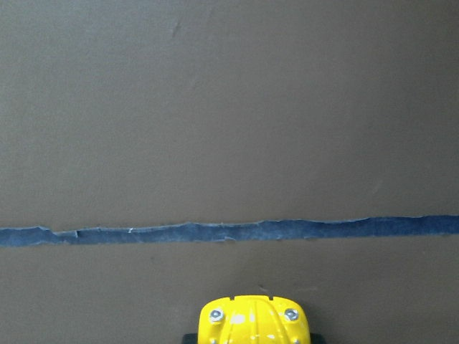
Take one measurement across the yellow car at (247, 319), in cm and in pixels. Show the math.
Actual size ≈ 4.4 cm
Edge pixels: (199, 319), (306, 319)
Size in pixels = 306 − 199 = 107 px
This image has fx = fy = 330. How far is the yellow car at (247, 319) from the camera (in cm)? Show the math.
Distance from the camera = focal length × actual size / size in pixels = 330 × 4.4 / 107 = 13.6 cm
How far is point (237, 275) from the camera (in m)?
0.164
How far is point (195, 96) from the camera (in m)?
0.174
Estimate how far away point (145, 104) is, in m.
0.173
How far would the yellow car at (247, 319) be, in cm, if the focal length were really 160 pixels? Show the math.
Distance from the camera = focal length × actual size / size in pixels = 160 × 4.4 / 107 = 6.6 cm
